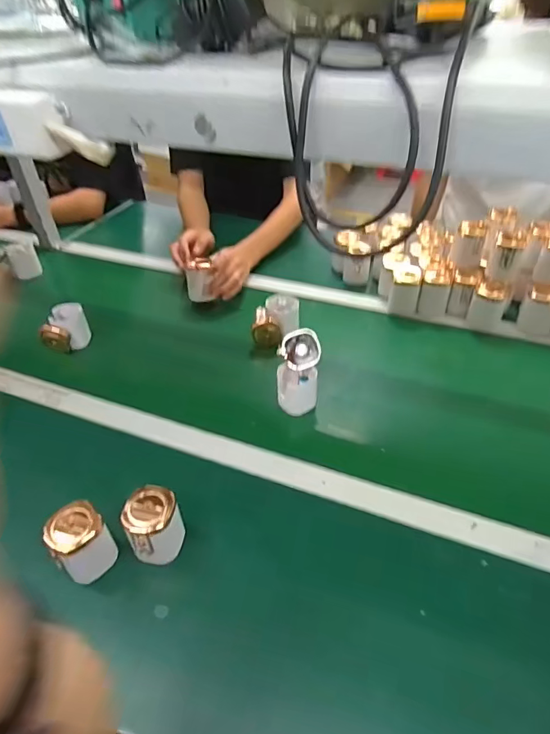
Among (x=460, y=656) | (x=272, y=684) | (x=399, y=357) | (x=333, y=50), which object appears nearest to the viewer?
(x=333, y=50)

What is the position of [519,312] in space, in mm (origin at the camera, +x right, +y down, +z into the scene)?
(455, -102, 840)

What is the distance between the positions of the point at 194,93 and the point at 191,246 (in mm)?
430

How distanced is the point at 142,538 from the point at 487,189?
1164mm

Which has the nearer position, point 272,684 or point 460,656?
point 460,656

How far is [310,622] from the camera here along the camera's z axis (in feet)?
1.683

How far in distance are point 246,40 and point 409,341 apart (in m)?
0.630

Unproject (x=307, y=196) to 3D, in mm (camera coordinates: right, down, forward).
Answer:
(25, -133, 353)

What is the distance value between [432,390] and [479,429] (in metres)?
0.123

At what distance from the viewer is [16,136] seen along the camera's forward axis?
43.1 cm

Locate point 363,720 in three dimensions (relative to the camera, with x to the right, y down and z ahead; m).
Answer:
(0.086, 0.344, 0.440)

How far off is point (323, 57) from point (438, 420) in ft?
2.502

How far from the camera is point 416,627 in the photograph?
0.469 metres

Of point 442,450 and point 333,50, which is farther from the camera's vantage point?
point 442,450

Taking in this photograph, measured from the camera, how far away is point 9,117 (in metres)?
0.420

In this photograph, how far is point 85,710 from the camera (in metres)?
0.269

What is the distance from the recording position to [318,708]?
460mm

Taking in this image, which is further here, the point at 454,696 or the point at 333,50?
the point at 454,696

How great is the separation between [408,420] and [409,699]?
0.566 meters

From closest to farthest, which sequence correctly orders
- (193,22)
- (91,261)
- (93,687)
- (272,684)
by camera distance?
(93,687) < (193,22) < (272,684) < (91,261)

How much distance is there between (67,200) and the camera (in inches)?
44.14

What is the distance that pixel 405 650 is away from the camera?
462mm

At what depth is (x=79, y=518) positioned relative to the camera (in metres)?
0.488
